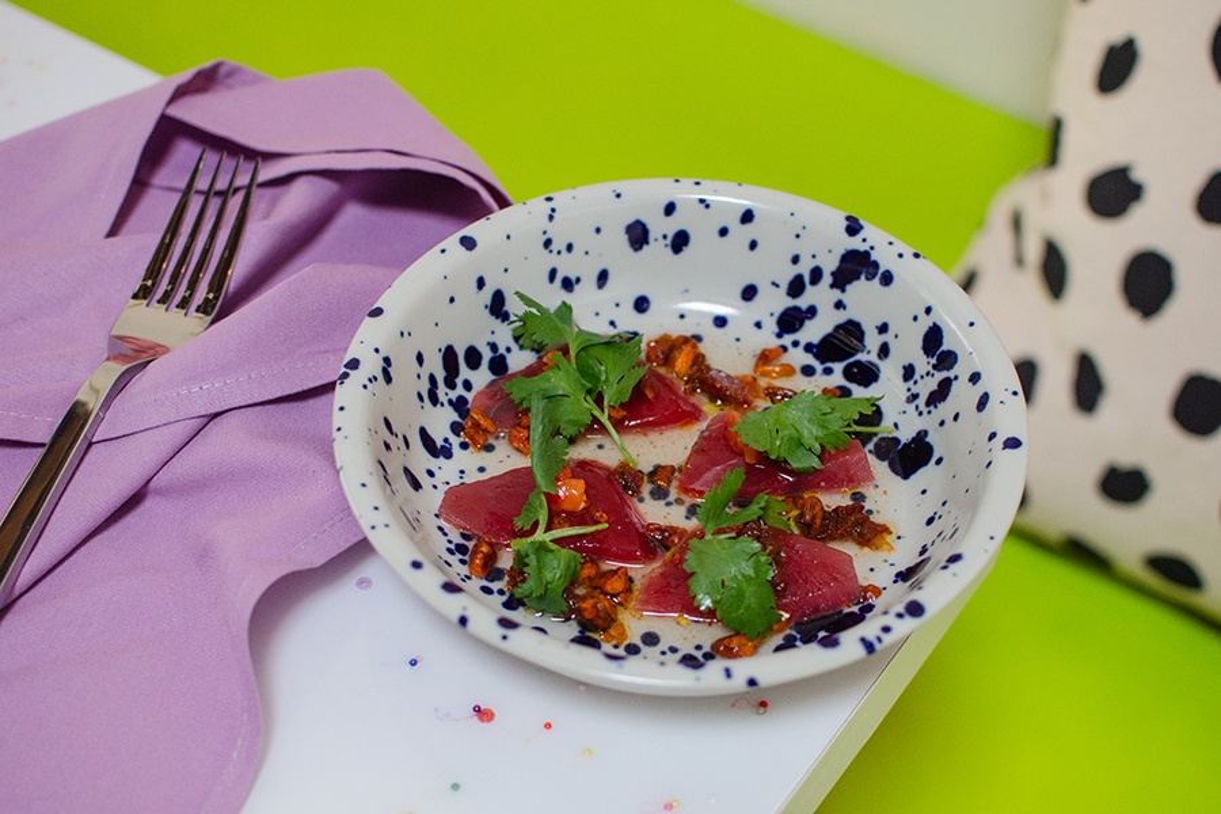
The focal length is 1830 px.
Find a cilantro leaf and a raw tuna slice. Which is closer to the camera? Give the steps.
Cilantro leaf: at (734, 560), depth ≈ 46.3 cm
Raw tuna slice: at (636, 409), depth ≈ 52.7 cm
Compare the depths: 46.3 < 52.7
Closer to the camera: cilantro leaf
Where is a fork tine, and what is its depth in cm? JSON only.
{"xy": [228, 248], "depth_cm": 57.2}
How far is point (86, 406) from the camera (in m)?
0.516
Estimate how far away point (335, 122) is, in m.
0.616
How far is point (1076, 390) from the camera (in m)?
0.682
